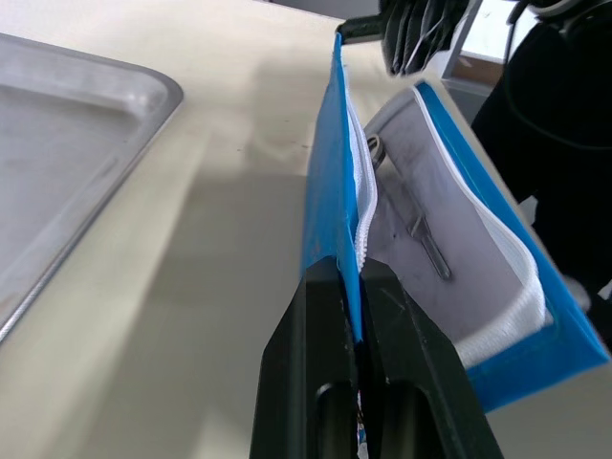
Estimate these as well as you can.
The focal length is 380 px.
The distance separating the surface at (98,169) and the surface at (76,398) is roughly 5.0 inches.
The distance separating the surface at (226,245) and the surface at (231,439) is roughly 3.5 inches.
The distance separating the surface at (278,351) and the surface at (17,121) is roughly 10.0 inches.
